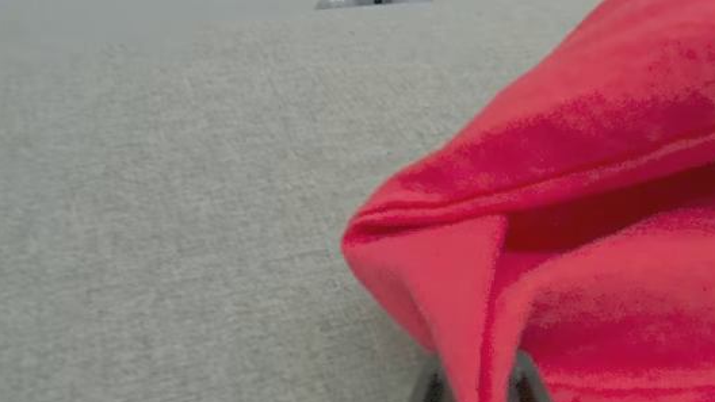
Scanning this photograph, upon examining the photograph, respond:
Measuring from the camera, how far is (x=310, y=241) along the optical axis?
181 mm

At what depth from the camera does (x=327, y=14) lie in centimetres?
33.8

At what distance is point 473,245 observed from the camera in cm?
12.1

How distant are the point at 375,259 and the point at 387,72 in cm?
15.6

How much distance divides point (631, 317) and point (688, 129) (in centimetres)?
3.8

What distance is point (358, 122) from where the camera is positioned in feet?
0.763

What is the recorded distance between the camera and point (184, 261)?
17.8 cm

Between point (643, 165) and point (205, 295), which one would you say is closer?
point (643, 165)

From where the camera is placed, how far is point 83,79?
0.274m

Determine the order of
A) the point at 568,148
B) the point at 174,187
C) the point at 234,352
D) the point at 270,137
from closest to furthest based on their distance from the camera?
the point at 568,148
the point at 234,352
the point at 174,187
the point at 270,137

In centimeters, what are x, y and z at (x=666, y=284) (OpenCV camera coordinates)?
(6.1, 1.6, 12.4)

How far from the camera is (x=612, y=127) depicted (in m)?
0.123

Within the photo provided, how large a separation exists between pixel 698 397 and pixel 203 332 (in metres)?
0.110

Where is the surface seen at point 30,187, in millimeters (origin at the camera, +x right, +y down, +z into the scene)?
(-90, -2, 209)

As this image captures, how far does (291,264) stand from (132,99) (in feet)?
0.367

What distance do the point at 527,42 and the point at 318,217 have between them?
148 mm

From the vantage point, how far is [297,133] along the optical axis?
8.96 inches

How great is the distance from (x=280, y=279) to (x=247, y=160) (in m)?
0.057

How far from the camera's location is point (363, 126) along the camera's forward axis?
0.229 m

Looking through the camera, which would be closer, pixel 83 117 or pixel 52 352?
pixel 52 352

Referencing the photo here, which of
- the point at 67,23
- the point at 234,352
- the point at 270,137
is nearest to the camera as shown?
the point at 234,352

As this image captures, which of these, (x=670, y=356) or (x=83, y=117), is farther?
(x=83, y=117)

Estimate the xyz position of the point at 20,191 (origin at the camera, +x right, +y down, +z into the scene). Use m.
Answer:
(-0.091, -0.001, 0.207)
